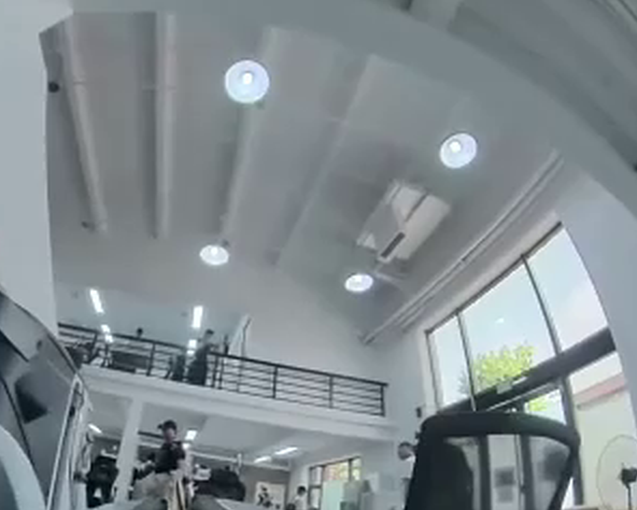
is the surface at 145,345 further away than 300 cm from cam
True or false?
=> true
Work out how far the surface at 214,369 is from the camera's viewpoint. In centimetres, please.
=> 636.5 cm
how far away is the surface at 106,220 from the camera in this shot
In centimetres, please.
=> 671.2 cm
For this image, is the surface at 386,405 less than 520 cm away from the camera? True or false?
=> false
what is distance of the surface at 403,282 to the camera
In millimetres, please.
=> 7258 mm
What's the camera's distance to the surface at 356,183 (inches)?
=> 258.3 in
